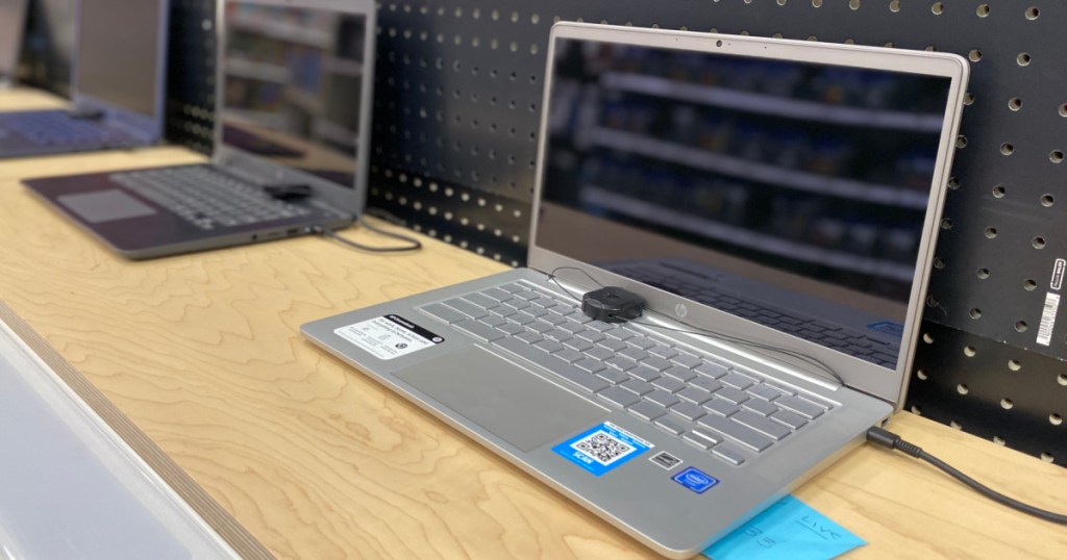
What's the distance to the open laptop @ <708, 205> from the camera position?
A: 30.8 inches
B: 21.5 inches
A
depth from camera for the spacebar key @ <553, 364>
A: 14.1 inches
B: 6.6 inches
C: 29.8 inches
C
The keyboard key @ <737, 432> — depth?
A: 50.9 inches
B: 26.5 inches
C: 97.7 inches
D: 187.4 inches
B
The black cable @ <709, 333> or the spot at <491, 42>, farther from camera?
A: the black cable @ <709, 333>
B: the spot at <491, 42>
B
